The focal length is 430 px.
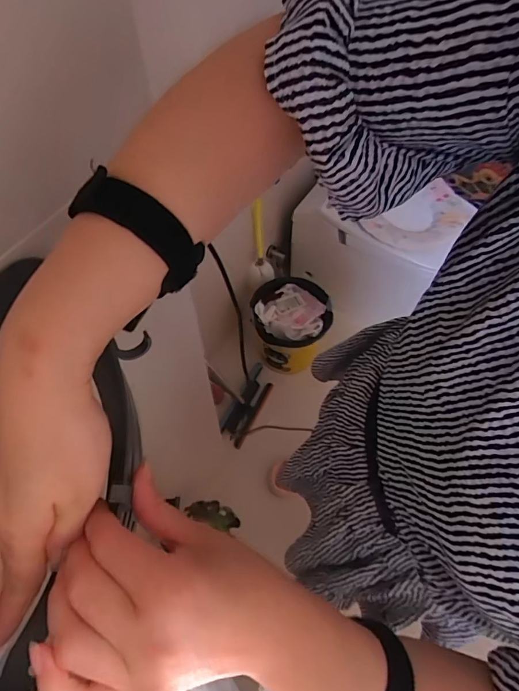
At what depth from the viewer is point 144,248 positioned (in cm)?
21.4

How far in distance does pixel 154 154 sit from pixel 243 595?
0.853 ft

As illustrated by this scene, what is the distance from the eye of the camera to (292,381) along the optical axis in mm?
1749

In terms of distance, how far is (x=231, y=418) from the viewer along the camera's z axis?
1.49 m

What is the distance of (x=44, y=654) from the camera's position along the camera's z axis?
7.65 inches

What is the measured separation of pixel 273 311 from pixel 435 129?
4.176 feet

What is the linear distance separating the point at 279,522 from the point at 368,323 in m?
0.86

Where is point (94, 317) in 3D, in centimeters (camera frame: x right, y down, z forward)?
(-7.8, -1.3, 20.4)

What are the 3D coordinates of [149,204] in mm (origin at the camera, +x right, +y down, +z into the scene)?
(-55, -70, 215)

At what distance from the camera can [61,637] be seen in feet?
0.65

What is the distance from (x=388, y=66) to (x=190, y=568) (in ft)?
0.89

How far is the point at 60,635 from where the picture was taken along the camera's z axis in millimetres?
197

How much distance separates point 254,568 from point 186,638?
0.172ft

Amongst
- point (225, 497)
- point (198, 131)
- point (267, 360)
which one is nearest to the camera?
point (198, 131)

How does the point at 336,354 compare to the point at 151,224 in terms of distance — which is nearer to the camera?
the point at 151,224

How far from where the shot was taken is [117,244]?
0.21 metres

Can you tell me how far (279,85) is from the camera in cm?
21.5

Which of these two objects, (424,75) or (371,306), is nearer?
(424,75)

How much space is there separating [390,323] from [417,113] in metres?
0.42

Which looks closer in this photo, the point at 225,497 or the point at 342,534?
the point at 342,534

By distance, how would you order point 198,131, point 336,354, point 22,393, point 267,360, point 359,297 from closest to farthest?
1. point 22,393
2. point 198,131
3. point 336,354
4. point 267,360
5. point 359,297

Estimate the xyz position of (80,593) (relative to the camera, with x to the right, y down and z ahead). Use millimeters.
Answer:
(-86, 119, 207)

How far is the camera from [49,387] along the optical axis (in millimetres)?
200
